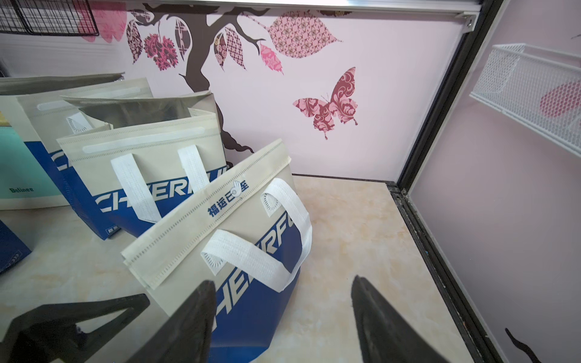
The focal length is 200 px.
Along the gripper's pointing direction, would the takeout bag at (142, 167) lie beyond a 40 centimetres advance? no
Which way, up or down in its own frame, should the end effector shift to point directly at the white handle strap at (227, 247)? down
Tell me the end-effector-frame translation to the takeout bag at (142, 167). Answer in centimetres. left 21.3 centimetres / down 3.9 centimetres / forward 21.3 centimetres
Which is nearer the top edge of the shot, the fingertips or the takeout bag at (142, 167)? the takeout bag at (142, 167)
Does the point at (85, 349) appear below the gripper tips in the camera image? yes
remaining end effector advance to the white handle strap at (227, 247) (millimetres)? 84 millimetres
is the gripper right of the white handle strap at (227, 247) yes
